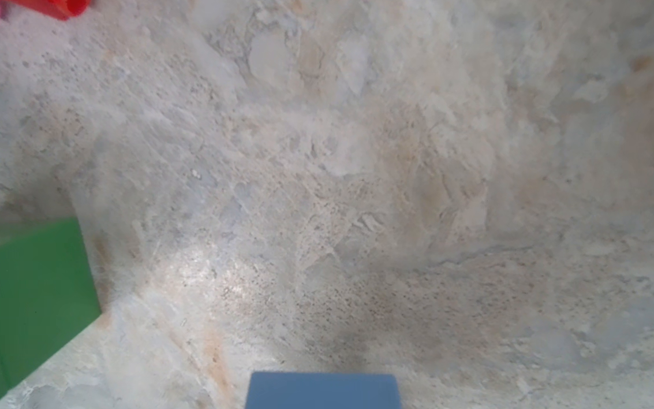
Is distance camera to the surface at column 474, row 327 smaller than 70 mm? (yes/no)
no
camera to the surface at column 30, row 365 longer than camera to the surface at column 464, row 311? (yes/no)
no
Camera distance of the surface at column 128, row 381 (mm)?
129 mm
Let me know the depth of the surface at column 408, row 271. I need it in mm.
120 mm
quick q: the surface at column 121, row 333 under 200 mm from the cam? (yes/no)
yes
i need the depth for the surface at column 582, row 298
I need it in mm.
121 mm
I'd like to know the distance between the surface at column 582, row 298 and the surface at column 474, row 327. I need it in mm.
34 mm
